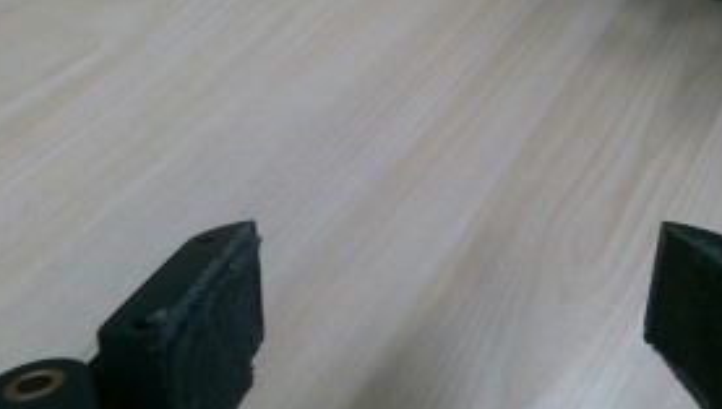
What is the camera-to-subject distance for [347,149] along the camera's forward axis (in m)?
0.174

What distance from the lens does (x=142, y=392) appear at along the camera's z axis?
68 mm

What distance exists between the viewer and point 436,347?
14.5cm

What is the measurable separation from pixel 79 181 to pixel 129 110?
27 millimetres

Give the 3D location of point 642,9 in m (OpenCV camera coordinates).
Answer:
(0.124, -0.086, 0.241)

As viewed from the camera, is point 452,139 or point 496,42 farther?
point 496,42

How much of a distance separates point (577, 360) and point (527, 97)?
0.096 metres

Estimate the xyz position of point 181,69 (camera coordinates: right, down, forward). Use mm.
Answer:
(-55, -42, 181)

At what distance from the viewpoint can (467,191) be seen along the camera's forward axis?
0.173 metres

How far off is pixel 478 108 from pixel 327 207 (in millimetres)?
68

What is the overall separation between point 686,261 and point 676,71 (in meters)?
0.171

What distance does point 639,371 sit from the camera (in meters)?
0.150

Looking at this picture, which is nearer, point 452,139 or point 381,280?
point 381,280

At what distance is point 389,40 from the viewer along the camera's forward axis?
7.99 inches

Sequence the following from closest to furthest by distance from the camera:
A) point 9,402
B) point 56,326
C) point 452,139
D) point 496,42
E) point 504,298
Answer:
point 9,402 < point 56,326 < point 504,298 < point 452,139 < point 496,42

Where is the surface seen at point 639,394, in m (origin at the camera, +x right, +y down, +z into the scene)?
(0.076, 0.052, 0.147)

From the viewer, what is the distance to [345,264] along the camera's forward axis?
0.504ft

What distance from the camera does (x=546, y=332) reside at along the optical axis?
0.152 meters

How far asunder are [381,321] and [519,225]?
5.5cm

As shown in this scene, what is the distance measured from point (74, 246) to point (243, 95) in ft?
0.217

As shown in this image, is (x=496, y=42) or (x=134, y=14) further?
(x=496, y=42)

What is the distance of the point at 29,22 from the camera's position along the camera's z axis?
0.181 metres

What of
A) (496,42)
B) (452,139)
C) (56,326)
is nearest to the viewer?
(56,326)
